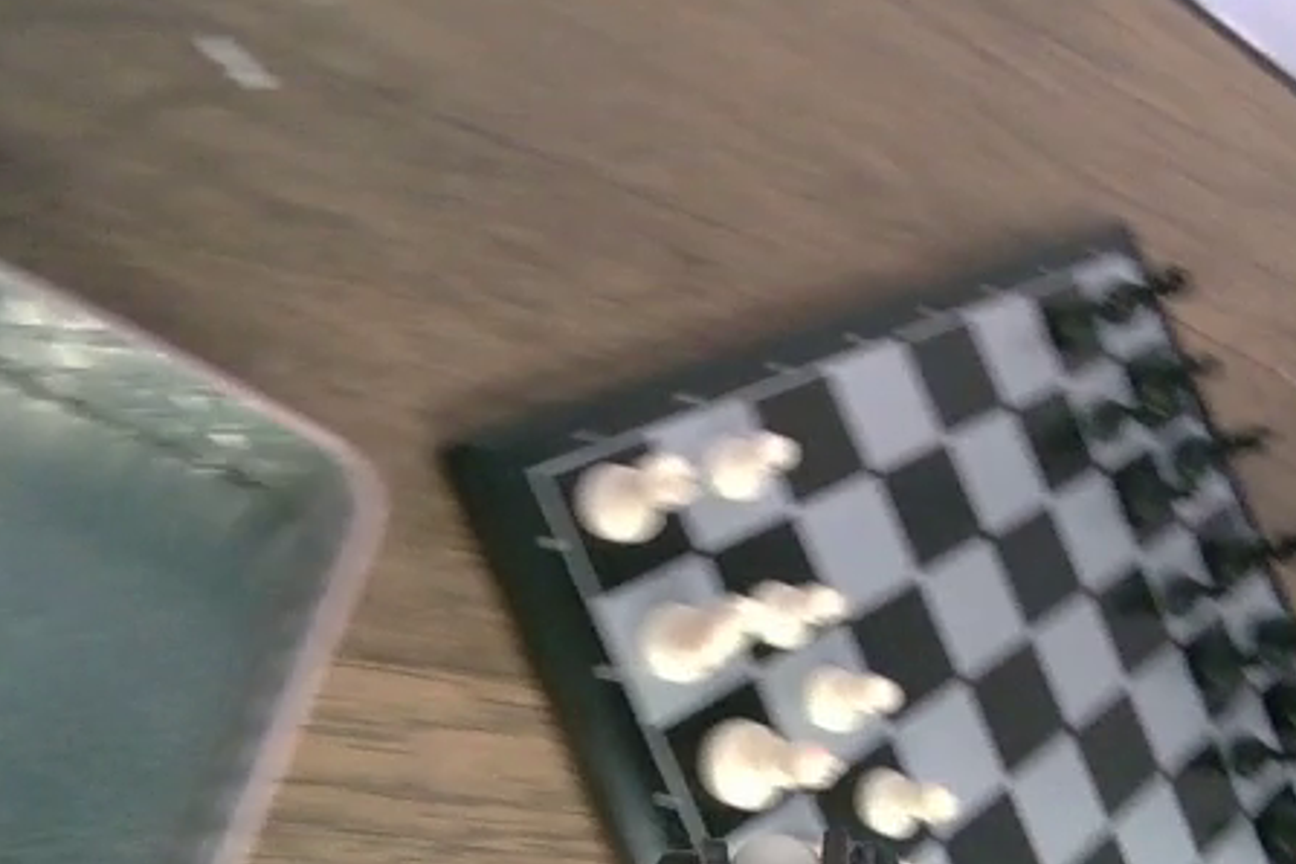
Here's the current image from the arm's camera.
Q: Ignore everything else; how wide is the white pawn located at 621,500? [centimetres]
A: 1.8 centimetres
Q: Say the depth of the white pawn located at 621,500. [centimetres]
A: 25.9 centimetres
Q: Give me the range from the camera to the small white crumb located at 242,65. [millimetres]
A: 256 millimetres
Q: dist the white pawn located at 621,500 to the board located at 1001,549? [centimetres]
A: 13.2 centimetres
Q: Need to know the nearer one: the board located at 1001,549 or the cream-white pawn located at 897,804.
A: the cream-white pawn
